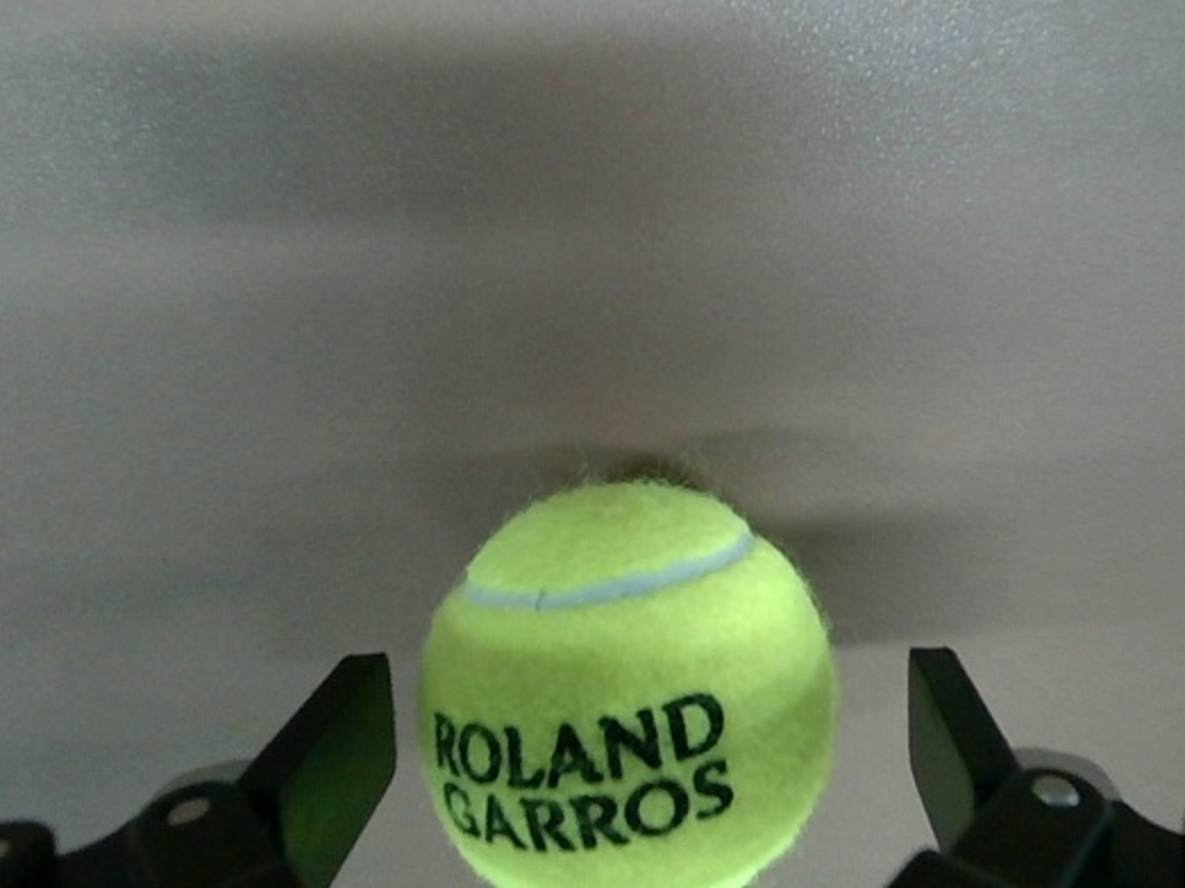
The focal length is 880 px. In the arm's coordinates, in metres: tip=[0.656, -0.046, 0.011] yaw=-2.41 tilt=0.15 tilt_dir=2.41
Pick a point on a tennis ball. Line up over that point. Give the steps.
Tennis ball: at (629, 689)
Going straight down, the gripper lands at: (651, 666)
Offset right in the picture ≈ -0.001 m
Offset up in the picture ≈ 0.025 m, ignoring height (the point only appears below the landing spot because of the viewpoint)
Picture right, in the arm's axes = (cos(yaw), sin(yaw)) = (cos(-2.41), sin(-2.41)) = (-0.744, -0.668)
Picture up, in the arm's axes = (-sin(yaw), cos(yaw)) = (0.668, -0.744)
Move = offset right · picture right + offset up · picture up = -0.001 · (-0.744, -0.668) + 0.025 · (0.668, -0.744) = (0.017, -0.018) m
New position = tip + move = (0.656, -0.046) + (0.017, -0.018) = (0.673, -0.064) m
Length of the move = √(0.017² + (-0.018)²) = 0.025 m
Lined up before moving (within 0.02 m)? 0.025 ≥ 0.02, so no
